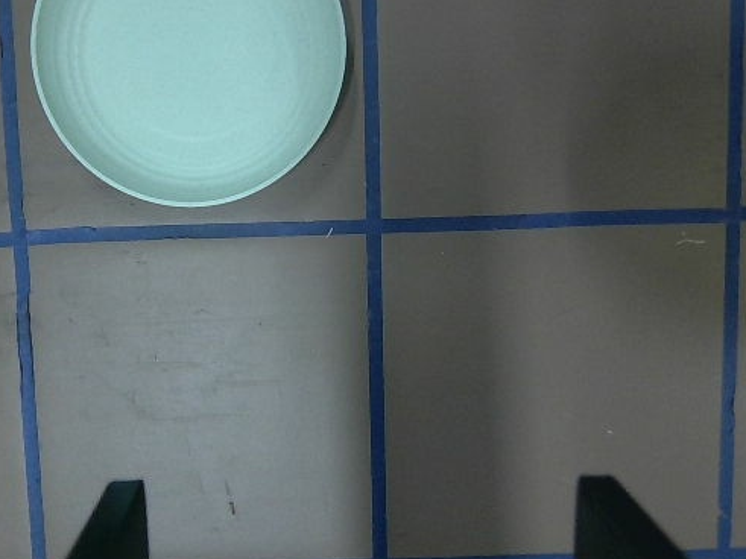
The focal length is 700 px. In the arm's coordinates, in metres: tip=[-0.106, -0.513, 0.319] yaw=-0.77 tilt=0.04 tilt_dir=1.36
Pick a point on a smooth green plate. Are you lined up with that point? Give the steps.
Smooth green plate: at (187, 28)
Where the gripper would land: (331, 293)
Gap right in the picture ≈ -0.093 m
Gap up in the picture ≈ 0.179 m
Picture right, in the arm's axes = (cos(yaw), sin(yaw)) = (cos(-0.77), sin(-0.77)) = (0.718, -0.696)
Picture up, in the arm's axes = (-sin(yaw), cos(yaw)) = (0.696, 0.718)
Move = gap right · picture right + gap up · picture up = -0.093 · (0.718, -0.696) + 0.179 · (0.696, 0.718) = (0.058, 0.193) m
Target = tip + move = (-0.106, -0.513) + (0.058, 0.193) = (-0.048, -0.320) m
Distance to move = √(0.058² + 0.193²) = 0.202 m
Lined up (within 0.02 m)? 0.202 ≥ 0.02, so no
